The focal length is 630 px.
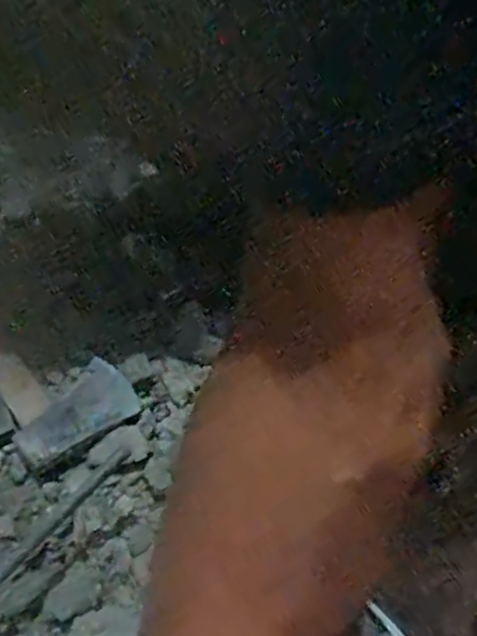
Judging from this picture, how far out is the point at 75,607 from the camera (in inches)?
17.00

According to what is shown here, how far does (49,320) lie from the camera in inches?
20.76

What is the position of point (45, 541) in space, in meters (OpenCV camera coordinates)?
(-0.143, 0.164, 0.450)

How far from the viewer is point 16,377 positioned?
0.494 meters

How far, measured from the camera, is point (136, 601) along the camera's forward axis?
0.439 meters

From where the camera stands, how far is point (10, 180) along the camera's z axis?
664 mm

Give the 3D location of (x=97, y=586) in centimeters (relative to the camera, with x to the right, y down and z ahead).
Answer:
(-10.2, 19.0, 43.9)

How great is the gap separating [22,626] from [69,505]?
0.086 m

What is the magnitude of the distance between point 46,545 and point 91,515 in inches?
1.50

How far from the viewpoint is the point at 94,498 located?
46.9 centimetres

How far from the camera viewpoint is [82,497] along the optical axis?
0.468 metres

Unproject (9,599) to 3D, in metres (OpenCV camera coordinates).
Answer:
(-0.163, 0.199, 0.431)

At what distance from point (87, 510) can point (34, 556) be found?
1.89 inches

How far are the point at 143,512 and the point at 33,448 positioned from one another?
0.096 meters

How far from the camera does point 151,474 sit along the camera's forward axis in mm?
488

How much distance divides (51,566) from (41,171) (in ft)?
1.374

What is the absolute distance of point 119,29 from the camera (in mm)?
648
